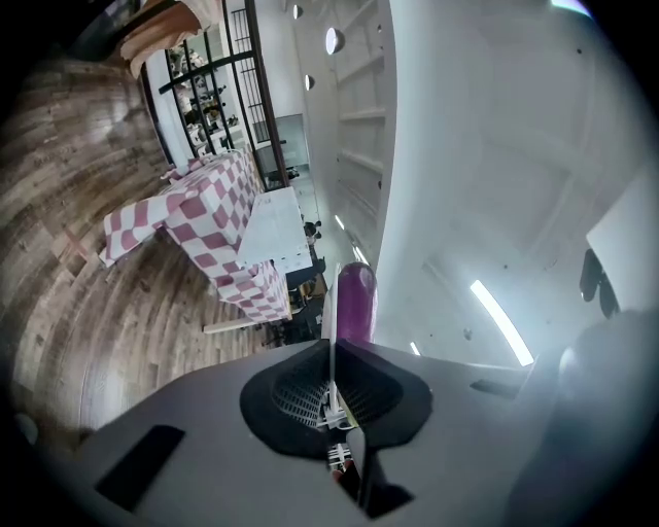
Operator: The surface at column 223, row 195 is it farther from camera than the eggplant at column 356, row 297? Reply YES or NO.
Robot: YES.
Operator: The surface at column 357, row 379 is it farther from camera than the surface at column 442, row 261? Reply YES or NO.
Robot: NO.
Operator: The surface at column 215, row 268 is it farther from camera than the surface at column 275, row 196? Reply YES or NO.
Robot: NO.
Operator: Please report the distance between the lens and the surface at column 218, row 327. In mm, please. Tell me briefly.
Robot: From the viewpoint of this photo, the surface at column 218, row 327 is 1060 mm away.
